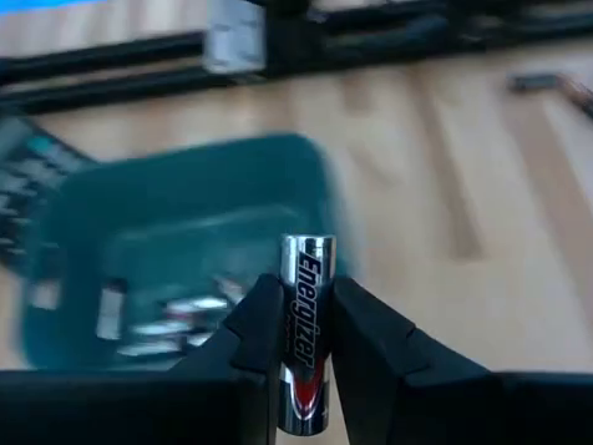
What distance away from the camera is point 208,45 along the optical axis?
0.42 meters

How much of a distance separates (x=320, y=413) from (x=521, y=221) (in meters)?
0.29

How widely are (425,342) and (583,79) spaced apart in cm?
42.5

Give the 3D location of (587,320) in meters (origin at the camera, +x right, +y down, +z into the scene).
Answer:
(0.197, 0.067, 0.285)

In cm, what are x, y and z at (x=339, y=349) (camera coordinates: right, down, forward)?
(0.9, 2.8, 9.0)

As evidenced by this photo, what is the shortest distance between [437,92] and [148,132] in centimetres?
28.1

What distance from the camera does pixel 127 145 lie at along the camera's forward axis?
15.20 inches

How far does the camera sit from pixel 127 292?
310 mm

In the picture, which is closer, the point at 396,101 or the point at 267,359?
the point at 267,359

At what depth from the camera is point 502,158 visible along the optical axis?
0.35 meters

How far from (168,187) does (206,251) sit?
59mm

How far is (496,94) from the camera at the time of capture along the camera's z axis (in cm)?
38.5

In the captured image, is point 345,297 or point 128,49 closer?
point 345,297

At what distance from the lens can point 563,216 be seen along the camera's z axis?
32.3cm

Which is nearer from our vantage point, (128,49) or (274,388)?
(274,388)

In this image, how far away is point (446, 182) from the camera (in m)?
0.34

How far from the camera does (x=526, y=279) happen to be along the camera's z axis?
300mm
